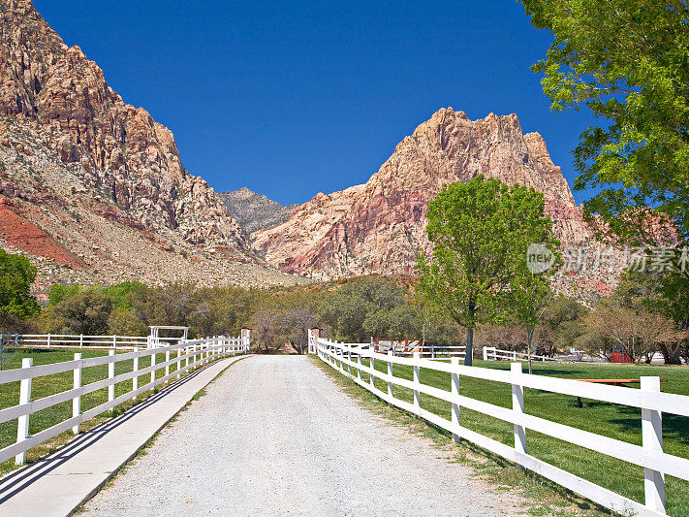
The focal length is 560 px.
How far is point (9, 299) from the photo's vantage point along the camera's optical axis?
4949 cm

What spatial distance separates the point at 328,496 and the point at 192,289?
62516 mm

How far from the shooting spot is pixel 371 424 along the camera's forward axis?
9821 mm

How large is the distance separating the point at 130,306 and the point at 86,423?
6437 cm

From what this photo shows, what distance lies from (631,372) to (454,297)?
9071mm

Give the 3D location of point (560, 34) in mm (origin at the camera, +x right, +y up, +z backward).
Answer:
(4077, 4221, -10520)

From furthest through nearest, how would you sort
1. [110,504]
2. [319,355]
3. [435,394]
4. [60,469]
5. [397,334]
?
1. [397,334]
2. [319,355]
3. [435,394]
4. [60,469]
5. [110,504]

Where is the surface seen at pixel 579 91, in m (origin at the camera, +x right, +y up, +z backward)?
(4.39, 3.12, -10.44)

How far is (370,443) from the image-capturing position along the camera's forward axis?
8.00 meters

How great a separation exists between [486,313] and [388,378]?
1393 centimetres

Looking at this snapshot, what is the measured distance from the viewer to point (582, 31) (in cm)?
975

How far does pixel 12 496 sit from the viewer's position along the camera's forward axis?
5.19 meters

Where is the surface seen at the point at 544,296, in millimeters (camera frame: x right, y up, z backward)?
(8745, -1657, -24437)

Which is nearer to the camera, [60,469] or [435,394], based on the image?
[60,469]

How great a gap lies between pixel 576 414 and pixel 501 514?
29.2 feet

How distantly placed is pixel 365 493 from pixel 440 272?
77.3 ft

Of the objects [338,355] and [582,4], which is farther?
[338,355]

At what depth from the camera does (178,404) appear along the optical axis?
12.0 meters

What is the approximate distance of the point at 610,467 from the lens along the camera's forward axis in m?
7.00

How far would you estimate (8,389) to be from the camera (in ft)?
53.1

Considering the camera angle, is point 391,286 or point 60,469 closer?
point 60,469

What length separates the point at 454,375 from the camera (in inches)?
330

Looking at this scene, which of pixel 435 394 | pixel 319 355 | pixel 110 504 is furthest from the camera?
pixel 319 355
